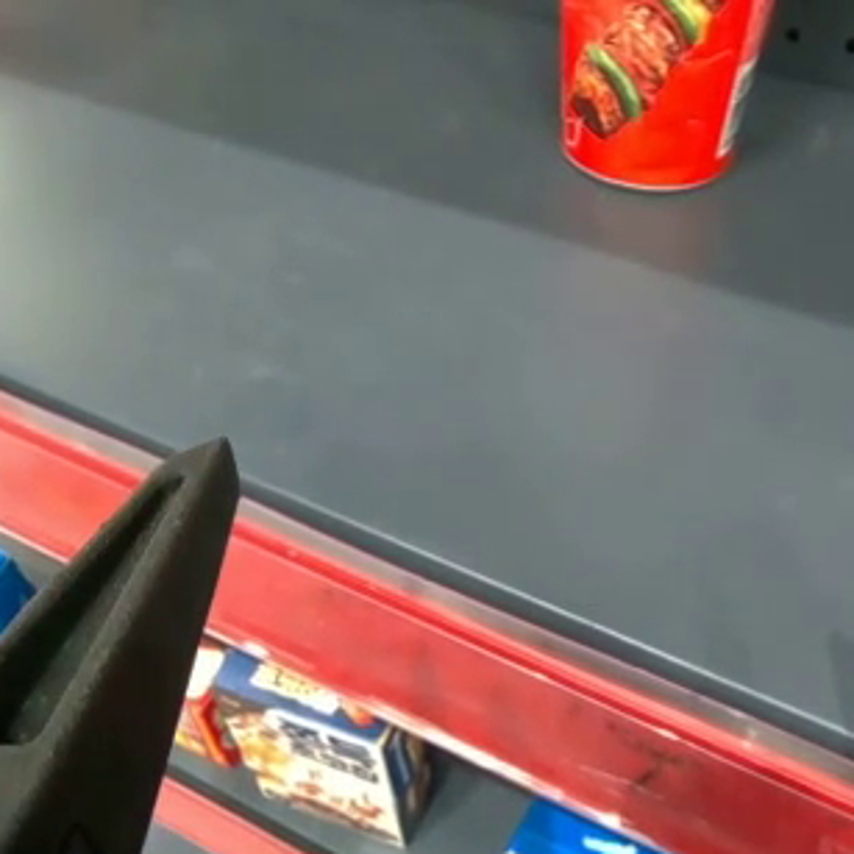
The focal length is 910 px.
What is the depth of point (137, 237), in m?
0.297
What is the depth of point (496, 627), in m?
0.216
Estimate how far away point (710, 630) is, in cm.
21.5
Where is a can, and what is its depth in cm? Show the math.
Location: (657, 84)
Edges: (563, 95), (741, 95)
Size in the image = 741 - 563 = 178 px
True size: about 6.1 cm
Distance = focal length * true size / size in the image = 910 * 6.1 / 178 = 31.2 cm
